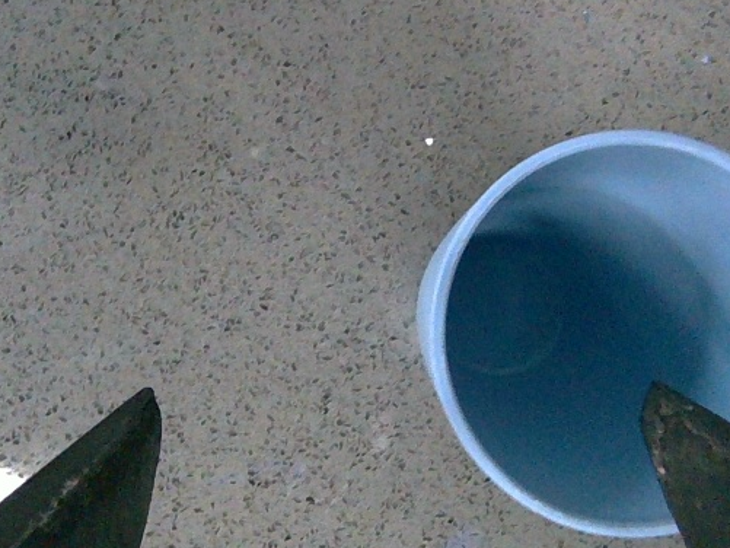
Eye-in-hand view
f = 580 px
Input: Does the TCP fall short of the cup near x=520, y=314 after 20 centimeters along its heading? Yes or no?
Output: No
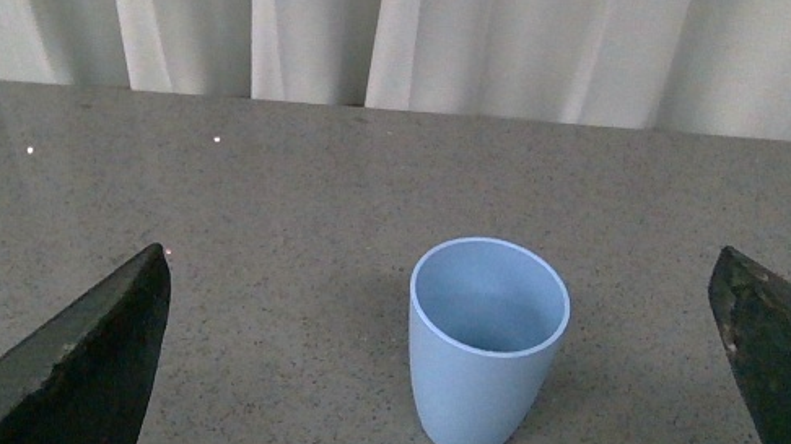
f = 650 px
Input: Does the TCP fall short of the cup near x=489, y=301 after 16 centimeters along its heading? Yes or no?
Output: Yes
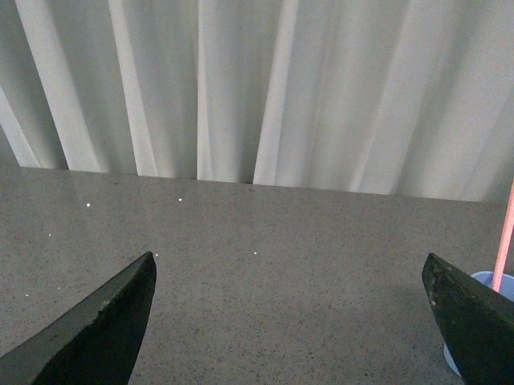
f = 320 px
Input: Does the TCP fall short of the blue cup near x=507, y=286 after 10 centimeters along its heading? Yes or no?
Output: Yes
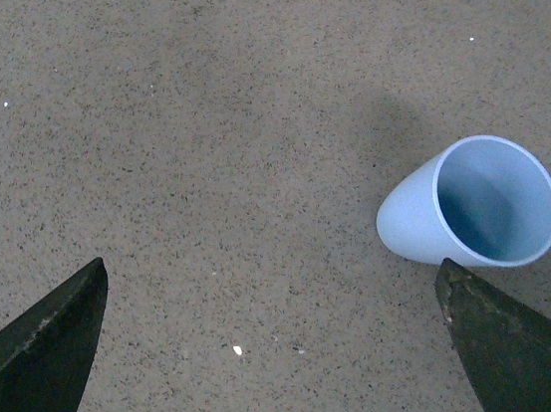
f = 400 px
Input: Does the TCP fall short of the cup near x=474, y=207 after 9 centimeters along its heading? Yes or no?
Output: Yes
